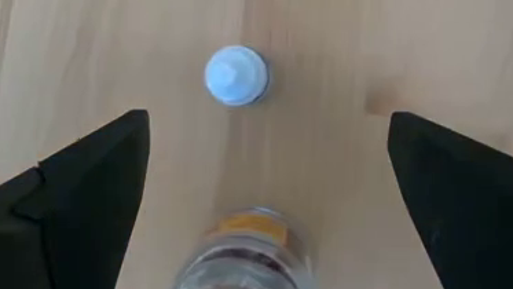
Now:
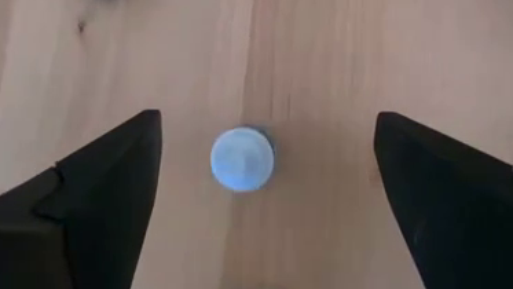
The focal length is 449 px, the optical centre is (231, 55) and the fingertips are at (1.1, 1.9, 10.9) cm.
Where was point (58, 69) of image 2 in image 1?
out of view
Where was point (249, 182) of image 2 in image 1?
[241, 95]
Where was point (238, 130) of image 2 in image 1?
[234, 47]
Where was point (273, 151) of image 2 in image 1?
[268, 70]
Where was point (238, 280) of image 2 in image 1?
[232, 190]
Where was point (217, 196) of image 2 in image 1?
[214, 111]
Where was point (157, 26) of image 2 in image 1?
out of view
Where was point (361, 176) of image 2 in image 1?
[355, 103]
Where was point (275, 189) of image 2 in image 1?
[271, 107]
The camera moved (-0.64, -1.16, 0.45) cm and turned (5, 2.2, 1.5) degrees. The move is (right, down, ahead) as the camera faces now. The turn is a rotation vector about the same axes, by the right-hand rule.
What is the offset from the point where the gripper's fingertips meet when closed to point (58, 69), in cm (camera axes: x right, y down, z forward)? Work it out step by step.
In image 1: out of view, so can't triangulate
Depth by eye ~ 17.0 cm
Right of the camera = (x - centre x) * depth / focal length = (58 - 231) * 17.0 / 449 = -6.6 cm
Down from the camera = (y - centre y) * depth / focal length = (69 - 55) * 17.0 / 449 = 0.5 cm
From the fingertips = (right, down, depth) - fingertips = (-6.6, 0.5, 17.0) - (1.1, 1.9, 10.9) = (-7.7, -1.4, 6.1) cm
Between the fingers? no
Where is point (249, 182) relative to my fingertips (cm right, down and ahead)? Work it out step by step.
In image 1: (241, 95)
Lens distortion: small
Without the rotation = (241, 95) rotated by (-5, -2.2, -1.5) degrees = (225, 135)
Disparity in y = 135 - 182 = -47 px
Pixels from centre = 135 - 55 = 80 px
Depth = (focal length * move down - pixels from centre * move ahead) / disparity = (449 * (-1.16) - 80 * 0.45) / (-47) = (-520.84 - 36) / (-47) = -556.84 / (-47) = 11.8 cm
Right of the camera = (x - centre x) * depth / focal length = (249 - 231) * 11.8 / 449 = 0.5 cm
Down from the camera = (y - centre y) * depth / focal length = (182 - 55) * 11.8 / 449 = 3.3 cm
From the fingertips = (right, down, depth) - fingertips = (0.5, 3.3, 11.8) - (1.1, 1.9, 10.9) = (-0.6, 1.4, 0.9) cm
Between the fingers? maybe
